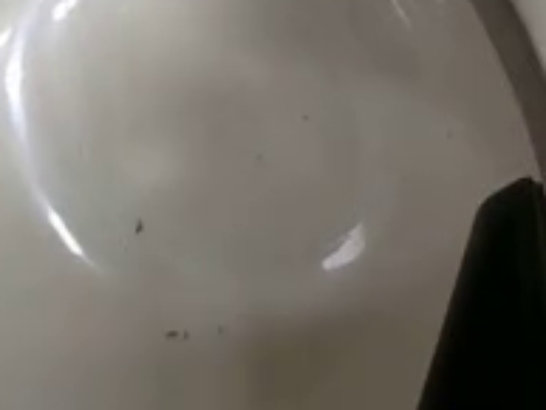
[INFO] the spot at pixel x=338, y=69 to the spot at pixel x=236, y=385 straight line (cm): 7.0
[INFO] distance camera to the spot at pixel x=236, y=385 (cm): 20.0
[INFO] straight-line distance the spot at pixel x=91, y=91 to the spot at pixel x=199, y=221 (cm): 3.4
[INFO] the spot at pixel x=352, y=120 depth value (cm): 17.9
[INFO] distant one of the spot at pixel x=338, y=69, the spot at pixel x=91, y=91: spot at pixel x=91, y=91
